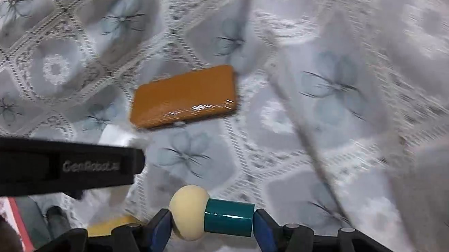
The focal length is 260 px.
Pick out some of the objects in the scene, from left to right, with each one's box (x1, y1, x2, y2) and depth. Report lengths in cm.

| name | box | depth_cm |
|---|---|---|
| brown leather case | [130, 65, 236, 128] | 32.3 |
| yellow object | [169, 185, 210, 241] | 15.1 |

